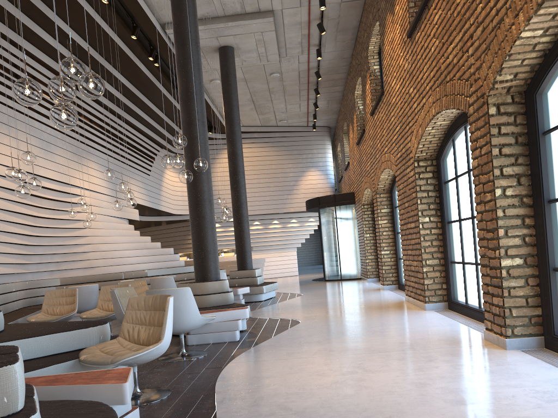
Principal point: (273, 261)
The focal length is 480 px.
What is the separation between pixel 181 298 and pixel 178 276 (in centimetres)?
750

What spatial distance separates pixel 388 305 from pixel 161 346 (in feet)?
17.1

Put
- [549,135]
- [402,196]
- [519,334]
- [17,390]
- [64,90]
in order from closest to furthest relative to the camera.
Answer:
1. [17,390]
2. [64,90]
3. [549,135]
4. [519,334]
5. [402,196]

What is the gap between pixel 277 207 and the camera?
1955cm

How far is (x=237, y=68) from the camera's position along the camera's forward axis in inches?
513

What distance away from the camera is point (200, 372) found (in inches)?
173

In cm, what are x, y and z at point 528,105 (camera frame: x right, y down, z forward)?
(219, -134, 412)

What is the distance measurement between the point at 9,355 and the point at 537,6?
12.3 feet

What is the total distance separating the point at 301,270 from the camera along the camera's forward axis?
26.7 metres

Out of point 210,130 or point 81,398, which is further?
point 210,130

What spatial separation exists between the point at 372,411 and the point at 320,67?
1235 cm

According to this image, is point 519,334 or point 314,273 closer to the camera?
point 519,334

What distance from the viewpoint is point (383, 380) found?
360 cm

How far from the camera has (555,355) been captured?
3.94m

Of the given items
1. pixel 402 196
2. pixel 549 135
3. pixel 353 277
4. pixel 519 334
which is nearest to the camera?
pixel 549 135

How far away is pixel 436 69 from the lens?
5561 millimetres

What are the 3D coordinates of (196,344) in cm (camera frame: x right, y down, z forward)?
(-94, 102, 586)

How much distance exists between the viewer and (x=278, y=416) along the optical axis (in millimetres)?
3001

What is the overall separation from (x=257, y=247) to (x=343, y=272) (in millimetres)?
6145

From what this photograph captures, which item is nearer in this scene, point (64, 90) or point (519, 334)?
point (64, 90)

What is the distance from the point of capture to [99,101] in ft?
39.6

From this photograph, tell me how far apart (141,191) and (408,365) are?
40.4 ft

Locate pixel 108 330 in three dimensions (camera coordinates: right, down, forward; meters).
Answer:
(-1.43, 0.60, 4.15)
